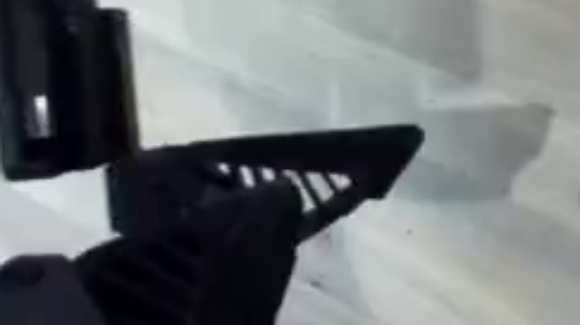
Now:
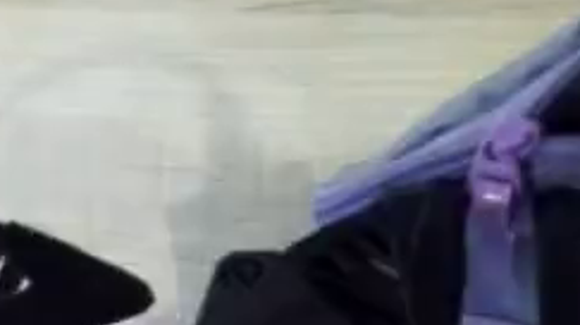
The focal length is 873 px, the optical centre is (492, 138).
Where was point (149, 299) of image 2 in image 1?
out of view
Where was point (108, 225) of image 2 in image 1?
out of view
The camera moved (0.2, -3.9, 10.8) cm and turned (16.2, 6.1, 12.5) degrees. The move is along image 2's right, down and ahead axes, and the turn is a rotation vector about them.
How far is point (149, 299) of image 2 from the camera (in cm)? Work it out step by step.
Same point in image 1: out of view, so can't triangulate
Depth by eye ≈ 20.4 cm
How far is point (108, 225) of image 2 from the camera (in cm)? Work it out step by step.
Same point in image 1: out of view, so can't triangulate
Depth by eye ≈ 35.3 cm
